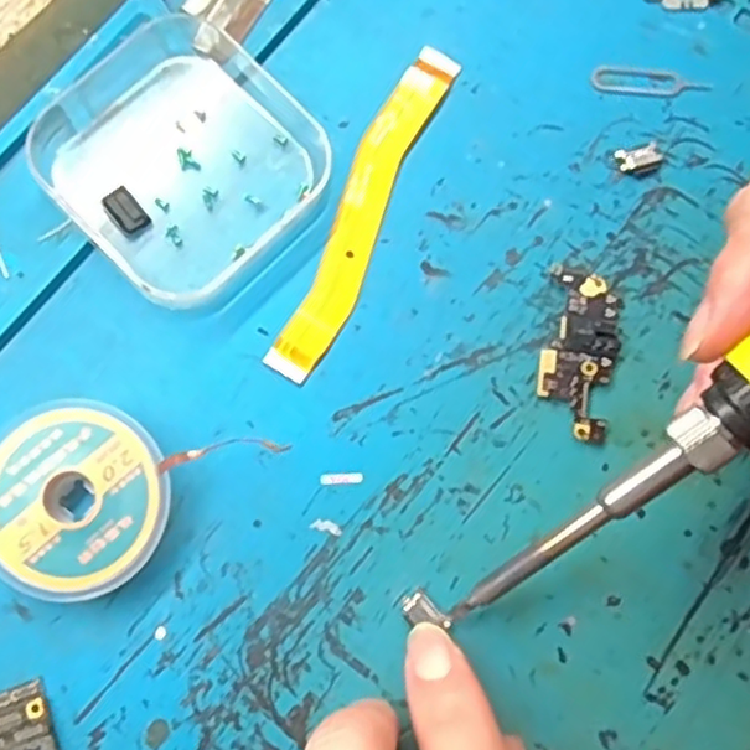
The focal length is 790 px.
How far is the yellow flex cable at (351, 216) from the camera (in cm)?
21.1
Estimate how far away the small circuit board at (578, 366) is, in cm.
20.2
